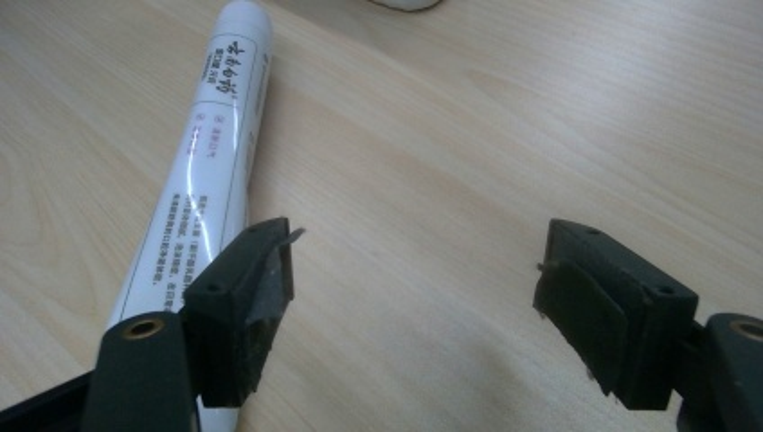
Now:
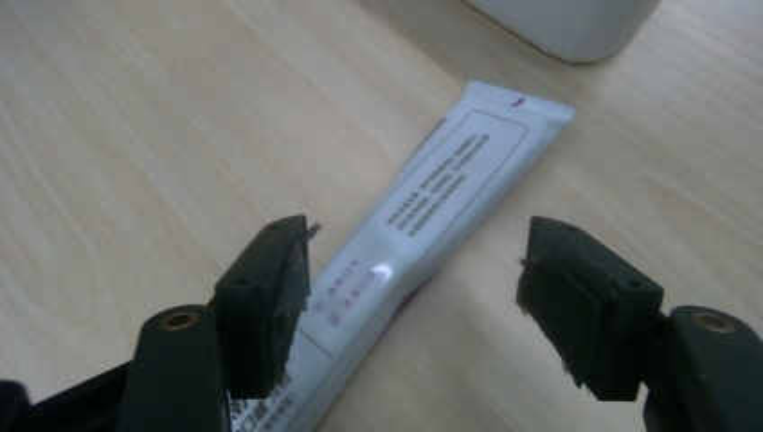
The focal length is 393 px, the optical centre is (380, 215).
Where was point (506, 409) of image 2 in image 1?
[362, 219]
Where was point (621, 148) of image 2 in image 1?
[449, 55]
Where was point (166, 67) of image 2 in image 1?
[96, 42]
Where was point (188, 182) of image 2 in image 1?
[107, 108]
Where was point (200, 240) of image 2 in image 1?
[114, 142]
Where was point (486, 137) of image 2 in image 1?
moved
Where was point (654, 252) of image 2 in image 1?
[476, 111]
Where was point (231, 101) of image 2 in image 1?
[148, 57]
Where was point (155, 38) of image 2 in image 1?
[89, 26]
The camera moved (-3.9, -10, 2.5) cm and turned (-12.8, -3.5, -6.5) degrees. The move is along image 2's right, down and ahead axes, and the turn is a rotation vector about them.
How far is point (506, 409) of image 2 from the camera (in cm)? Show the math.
Same point in image 1: (362, 219)
Lens distortion: small
With the camera's turn undone = (362, 219) rotated by (12.8, 3.5, 6.5) degrees = (391, 129)
Parallax in y = 129 - 409 = -280 px
Pixels from centre = 129 - 215 = -86 px
Depth = (focal length * move down - pixels from centre * move ahead) / parallax = (393 * (-10) - (-86) * 2.5) / (-280) = (-3930 - (-215)) / (-280) = -3715 / (-280) = 13.3 cm
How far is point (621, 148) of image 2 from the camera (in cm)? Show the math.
Same point in image 1: (449, 55)
Lens distortion: small
With the camera's turn undone = (449, 55) rotated by (12.8, 3.5, 6.5) degrees = (510, -51)
Parallax in y = -51 - 148 = -199 px
Pixels from centre = -51 - 215 = -266 px
Depth = (focal length * move down - pixels from centre * move ahead) / parallax = (393 * (-10) - (-266) * 2.5) / (-199) = (-3930 - (-665)) / (-199) = -3265 / (-199) = 16.4 cm
